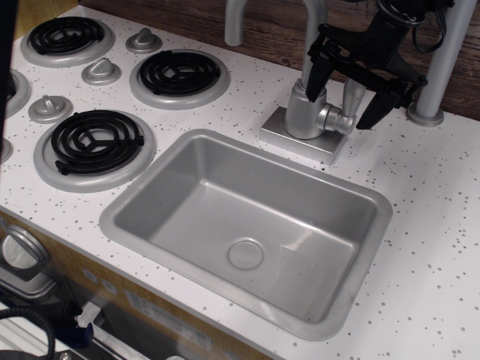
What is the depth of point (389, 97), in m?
0.390
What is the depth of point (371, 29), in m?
0.363
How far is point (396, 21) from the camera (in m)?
0.342
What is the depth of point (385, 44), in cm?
36.6
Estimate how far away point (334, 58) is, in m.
0.398
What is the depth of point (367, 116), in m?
0.415
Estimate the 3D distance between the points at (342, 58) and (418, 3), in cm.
8.3
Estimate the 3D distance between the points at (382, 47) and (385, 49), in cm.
0.3
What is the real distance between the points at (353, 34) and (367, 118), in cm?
7.5
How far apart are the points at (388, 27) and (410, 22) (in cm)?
1.8
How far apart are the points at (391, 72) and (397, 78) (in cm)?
1.8
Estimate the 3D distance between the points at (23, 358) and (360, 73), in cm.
33.0
